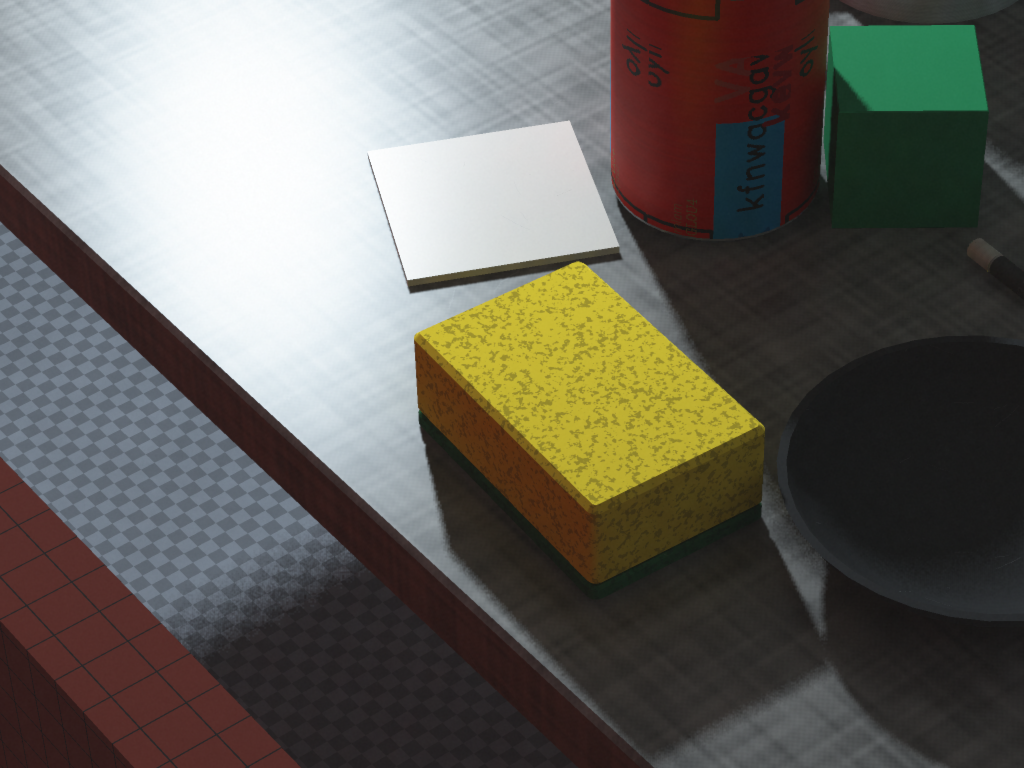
* **the cube at pixel 904,126 depth from viewpoint (cm):** 105.1
* **distance from the sponge at pixel 589,428 to the tile at pixel 491,203 (cm):** 16.5
* **depth of the spot at pixel 814,530 (cm):** 94.3
